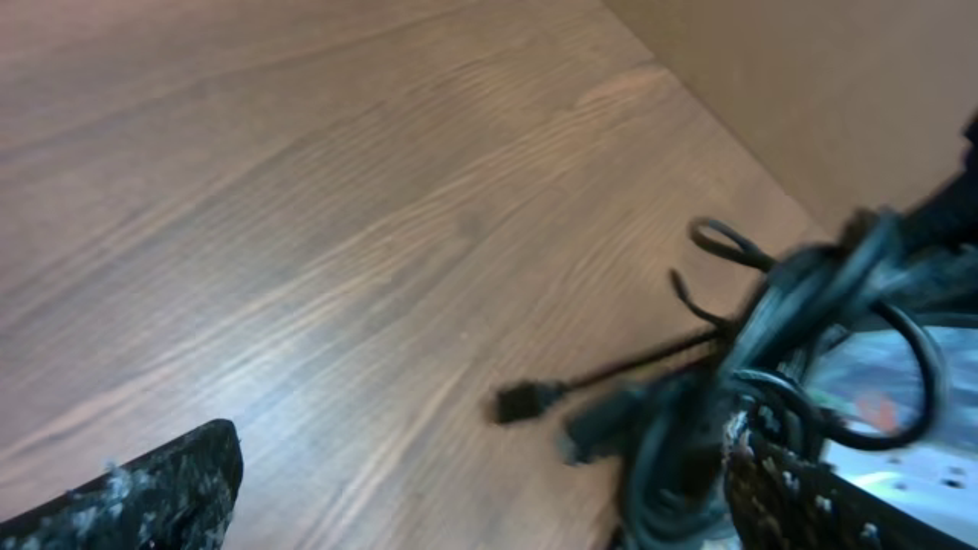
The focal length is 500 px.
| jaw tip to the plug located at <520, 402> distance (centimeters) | 39 |
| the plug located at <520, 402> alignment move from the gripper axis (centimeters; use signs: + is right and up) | [3, -25] |
